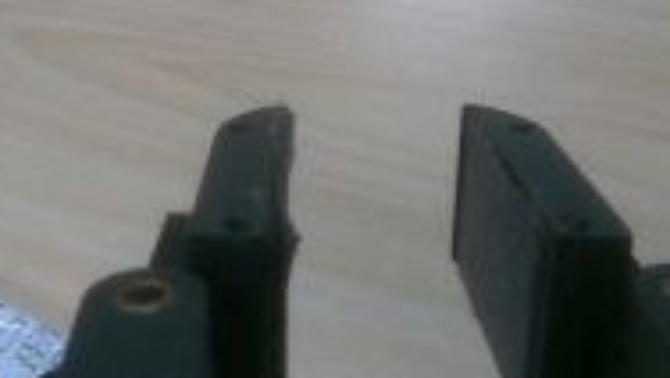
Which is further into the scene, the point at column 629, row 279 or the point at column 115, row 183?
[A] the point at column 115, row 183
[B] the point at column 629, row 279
[A]
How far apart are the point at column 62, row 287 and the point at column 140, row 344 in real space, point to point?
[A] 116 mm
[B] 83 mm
[A]
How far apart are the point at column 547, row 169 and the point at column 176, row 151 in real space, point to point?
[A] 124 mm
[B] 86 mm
[A]
